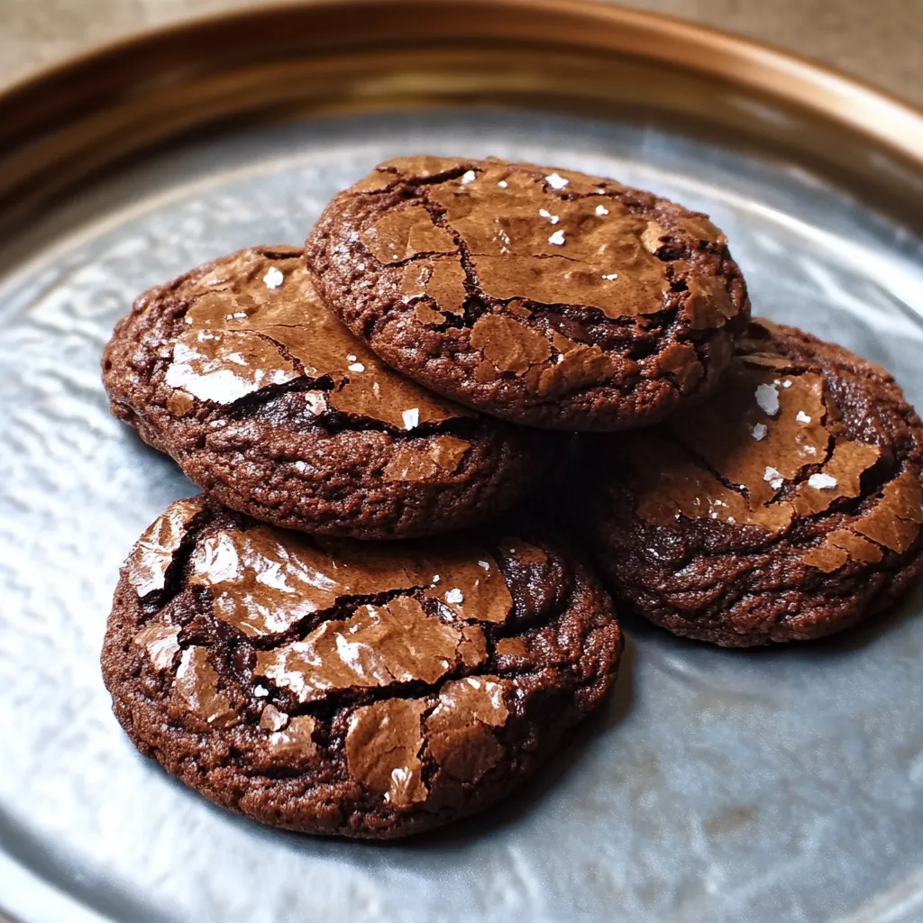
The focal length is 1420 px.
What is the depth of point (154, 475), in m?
0.262
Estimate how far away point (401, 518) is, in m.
0.217
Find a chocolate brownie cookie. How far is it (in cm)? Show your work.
Position in the image: (353, 667)
Edges: (103, 656), (612, 679)
Apparent span = sqrt((612 - 103)^2 + (679 - 656)^2) = 510 px
Actual span ≈ 7.8 cm
Depth = focal length * actual span / apparent span = 1420 * 7.8 / 510 = 21.7 cm
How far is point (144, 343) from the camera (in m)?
0.238
